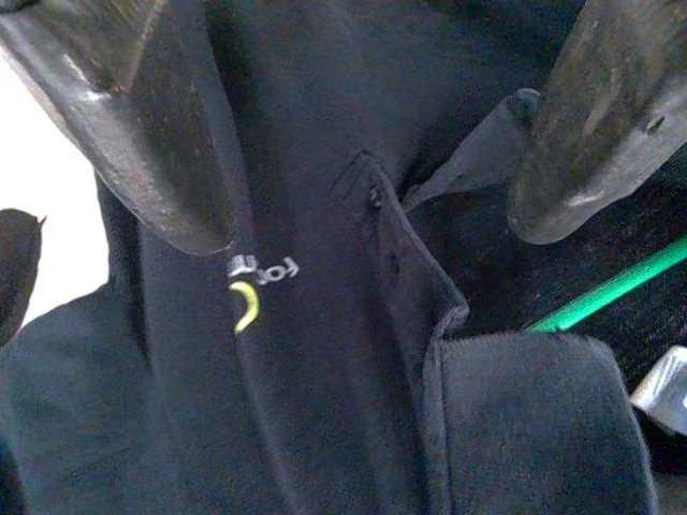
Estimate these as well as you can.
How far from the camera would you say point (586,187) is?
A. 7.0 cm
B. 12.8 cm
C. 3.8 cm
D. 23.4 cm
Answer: A.
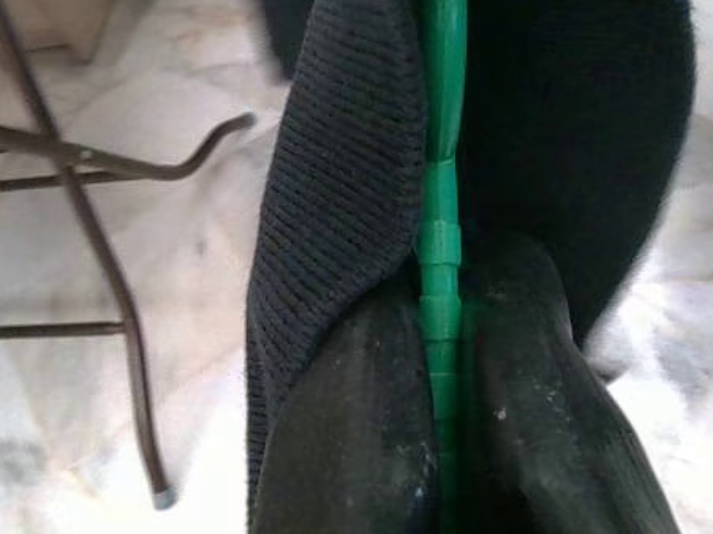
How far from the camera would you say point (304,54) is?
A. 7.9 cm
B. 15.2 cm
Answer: A.
